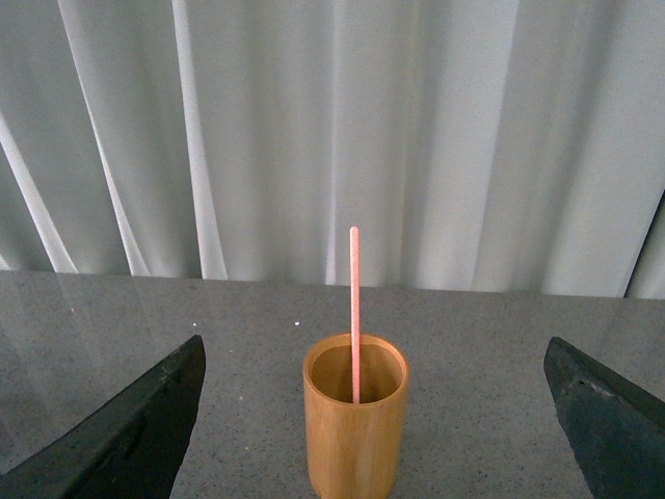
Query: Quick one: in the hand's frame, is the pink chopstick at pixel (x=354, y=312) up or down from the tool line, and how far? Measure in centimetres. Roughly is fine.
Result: down: 14 cm
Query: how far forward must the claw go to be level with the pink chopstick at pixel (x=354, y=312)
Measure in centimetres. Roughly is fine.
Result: 20 cm
